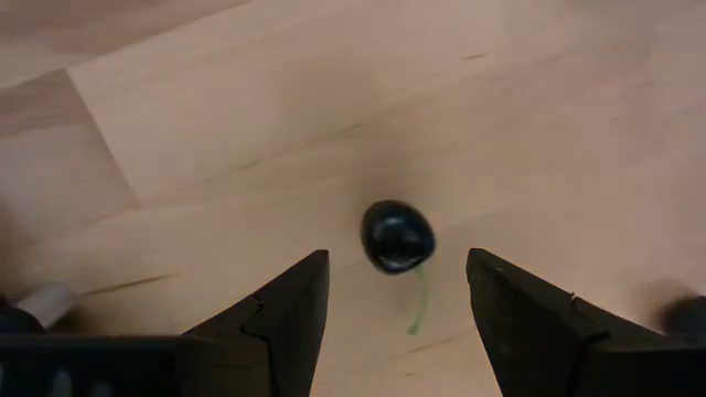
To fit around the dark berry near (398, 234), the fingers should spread 2.3 centimeters.
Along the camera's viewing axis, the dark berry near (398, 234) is 11.5 centimeters out.
